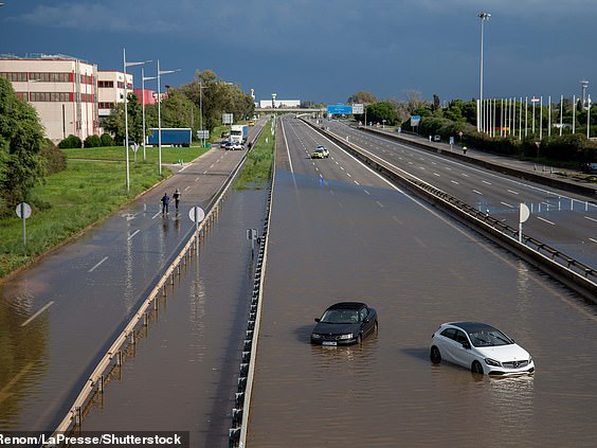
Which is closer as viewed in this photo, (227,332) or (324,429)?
(324,429)

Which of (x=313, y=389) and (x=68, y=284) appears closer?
(x=313, y=389)

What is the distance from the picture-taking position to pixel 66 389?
1906cm

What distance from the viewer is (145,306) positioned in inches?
985

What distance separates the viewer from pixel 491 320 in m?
24.8

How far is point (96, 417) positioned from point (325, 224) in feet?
99.8

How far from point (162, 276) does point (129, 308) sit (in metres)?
3.02

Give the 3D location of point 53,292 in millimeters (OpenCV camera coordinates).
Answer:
(-8638, 2426, 30272)

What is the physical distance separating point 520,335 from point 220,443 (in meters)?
10.7

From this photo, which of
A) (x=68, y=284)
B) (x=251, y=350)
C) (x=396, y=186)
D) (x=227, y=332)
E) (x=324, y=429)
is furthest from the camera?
(x=396, y=186)

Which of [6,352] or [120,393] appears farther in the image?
[6,352]

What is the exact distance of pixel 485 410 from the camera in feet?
55.1

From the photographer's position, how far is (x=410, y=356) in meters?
21.0

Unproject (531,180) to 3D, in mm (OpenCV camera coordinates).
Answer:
(20140, -3745, 74769)

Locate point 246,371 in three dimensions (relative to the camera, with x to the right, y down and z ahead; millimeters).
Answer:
(-1126, 3161, 18516)

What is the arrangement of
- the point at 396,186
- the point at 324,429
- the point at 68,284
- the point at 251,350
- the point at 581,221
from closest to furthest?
1. the point at 324,429
2. the point at 251,350
3. the point at 68,284
4. the point at 581,221
5. the point at 396,186

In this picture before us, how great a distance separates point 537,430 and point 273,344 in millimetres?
8170

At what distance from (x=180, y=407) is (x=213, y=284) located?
13.7 m

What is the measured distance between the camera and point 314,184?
2742 inches

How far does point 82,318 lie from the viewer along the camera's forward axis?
85.8 feet

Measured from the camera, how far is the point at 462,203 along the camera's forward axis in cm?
5301

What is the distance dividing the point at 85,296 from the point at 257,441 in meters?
15.8

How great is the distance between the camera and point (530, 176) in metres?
75.4
